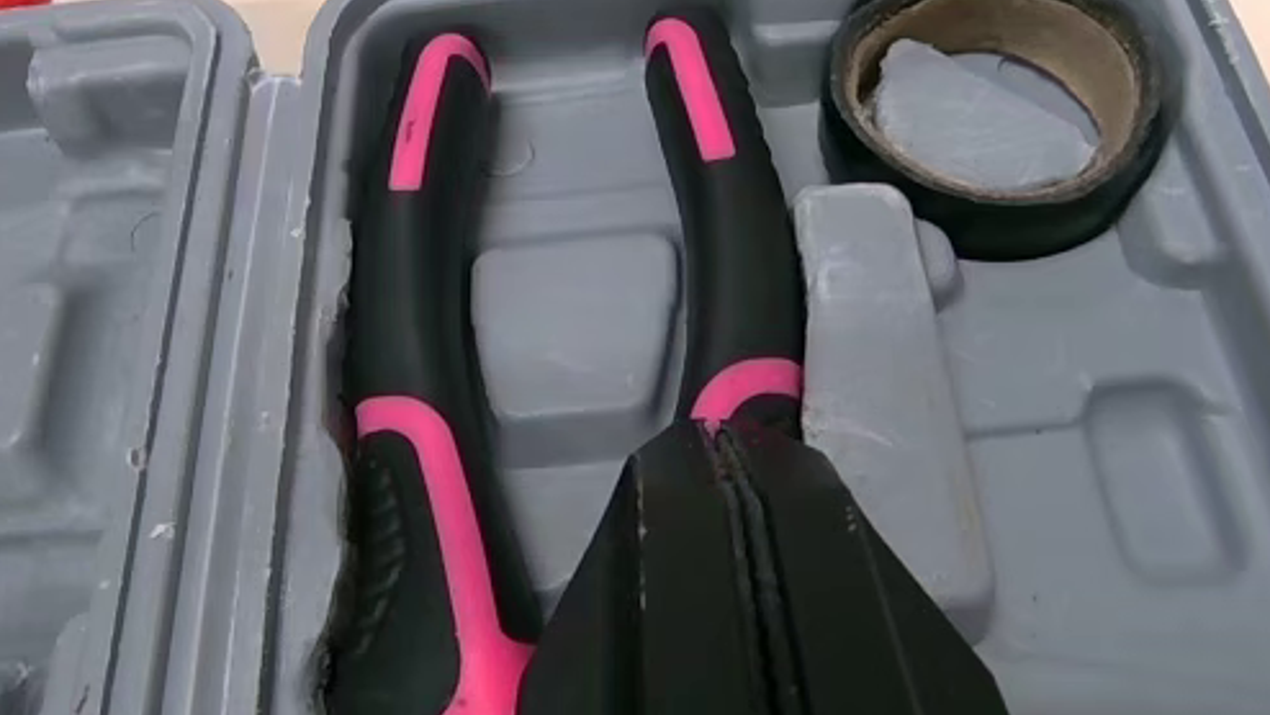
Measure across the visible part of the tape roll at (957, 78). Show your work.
Real span ≈ 4.1 cm
Edges: (852, 13), (1134, 188)
Apparent span = √((1134 - 852)² + (188 - 13)²) = 332 px
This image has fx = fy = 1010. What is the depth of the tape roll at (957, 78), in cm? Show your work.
Distance from the camera = focal length · real span / apparent span = 1010 · 4.1 / 332 = 12.5 cm
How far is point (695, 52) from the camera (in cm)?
13.1
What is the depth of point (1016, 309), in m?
0.117
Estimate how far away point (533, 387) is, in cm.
11.6
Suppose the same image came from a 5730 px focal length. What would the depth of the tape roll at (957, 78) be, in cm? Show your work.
Distance from the camera = focal length · real span / apparent span = 5730 · 4.1 / 332 = 70.8 cm
